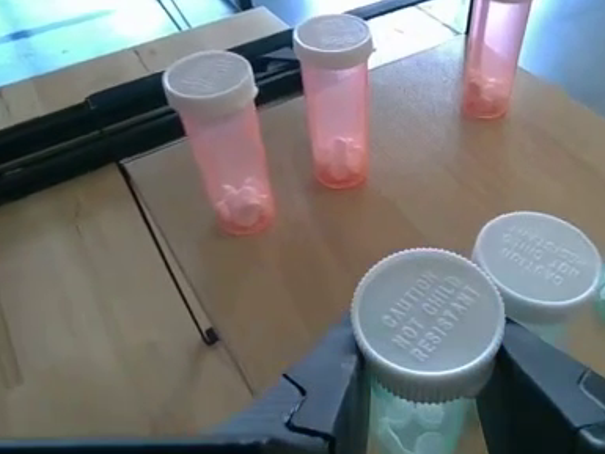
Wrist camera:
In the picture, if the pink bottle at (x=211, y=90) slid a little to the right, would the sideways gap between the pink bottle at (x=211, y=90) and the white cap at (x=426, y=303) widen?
no
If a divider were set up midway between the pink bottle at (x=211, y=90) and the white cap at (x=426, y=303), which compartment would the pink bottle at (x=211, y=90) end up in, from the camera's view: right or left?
left
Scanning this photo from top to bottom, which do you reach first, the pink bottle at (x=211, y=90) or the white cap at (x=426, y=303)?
the pink bottle
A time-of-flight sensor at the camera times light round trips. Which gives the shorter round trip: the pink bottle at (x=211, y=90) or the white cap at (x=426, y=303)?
the white cap
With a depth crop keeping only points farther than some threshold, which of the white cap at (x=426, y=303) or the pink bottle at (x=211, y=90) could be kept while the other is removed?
the pink bottle
